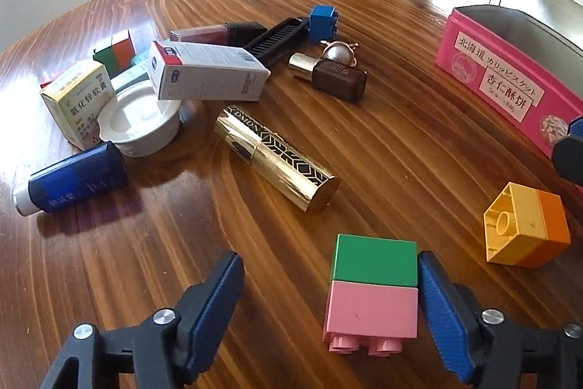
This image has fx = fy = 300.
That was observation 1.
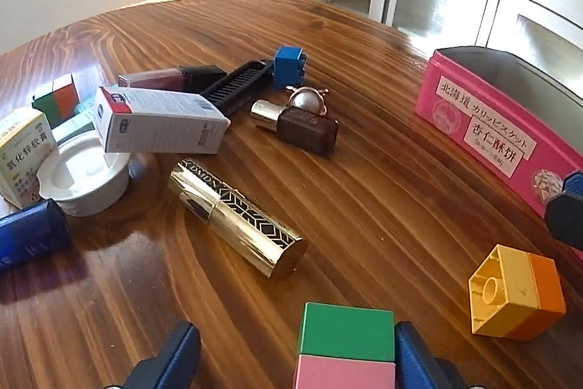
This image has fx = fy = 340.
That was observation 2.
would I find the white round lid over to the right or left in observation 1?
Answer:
left
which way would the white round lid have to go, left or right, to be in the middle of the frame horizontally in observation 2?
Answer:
right
